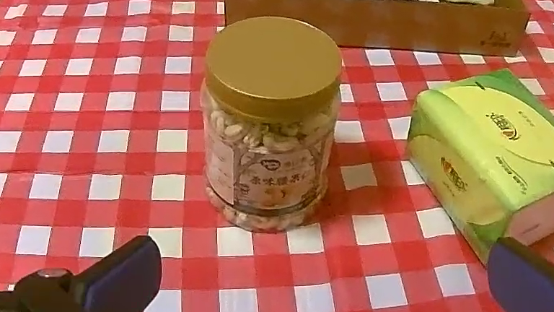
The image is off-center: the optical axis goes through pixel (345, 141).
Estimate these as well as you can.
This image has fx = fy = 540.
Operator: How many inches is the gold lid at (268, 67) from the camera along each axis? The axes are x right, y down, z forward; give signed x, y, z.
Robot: (-1.4, -1.2, 13.7)
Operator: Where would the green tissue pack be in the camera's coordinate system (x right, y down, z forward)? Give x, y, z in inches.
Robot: (4.7, 1.2, 14.7)
